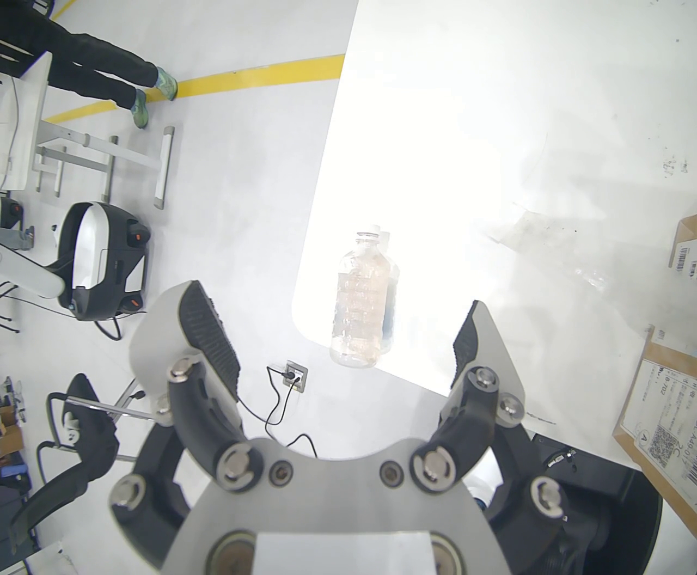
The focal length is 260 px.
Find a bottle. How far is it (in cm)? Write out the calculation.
Pixel: (364, 268)
Endpoints: (353, 367), (369, 226)
Apparent span = √((369 − 353)² + (367 − 226)²) = 142 px
Physical span ≈ 19.3 cm
Depth = focal length × physical span ÷ apparent span = 260 × 19.3 ÷ 142 = 35.3 cm
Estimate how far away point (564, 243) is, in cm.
27.2
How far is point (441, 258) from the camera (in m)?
0.33
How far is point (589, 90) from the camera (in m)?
0.25
